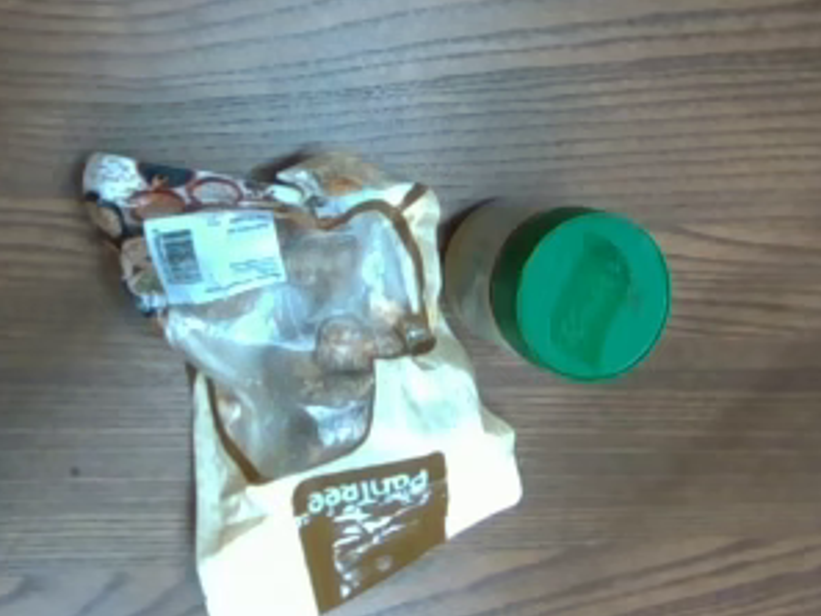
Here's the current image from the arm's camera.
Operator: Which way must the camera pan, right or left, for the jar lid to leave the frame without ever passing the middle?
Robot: left
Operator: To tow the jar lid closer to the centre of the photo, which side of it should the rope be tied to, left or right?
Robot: left
